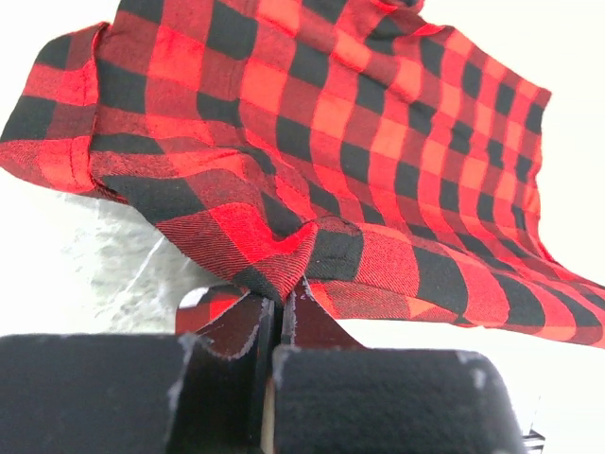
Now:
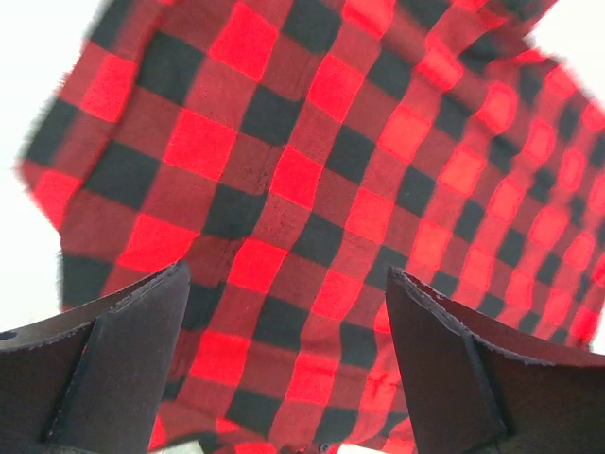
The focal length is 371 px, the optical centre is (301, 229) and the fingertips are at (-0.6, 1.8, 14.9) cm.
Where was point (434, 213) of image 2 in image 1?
[375, 177]
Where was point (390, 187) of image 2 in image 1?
[334, 161]
